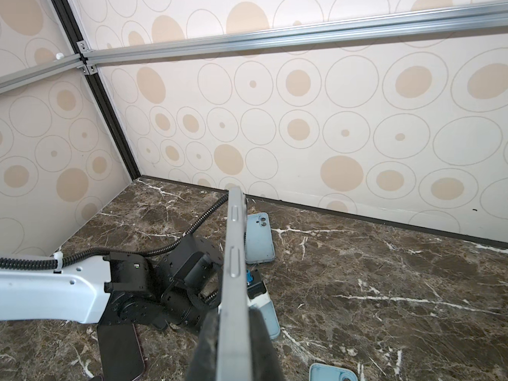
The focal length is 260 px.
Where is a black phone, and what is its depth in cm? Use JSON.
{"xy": [122, 357], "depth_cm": 48.6}
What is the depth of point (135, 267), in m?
0.353
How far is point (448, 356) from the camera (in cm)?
41.4
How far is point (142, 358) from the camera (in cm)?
47.8
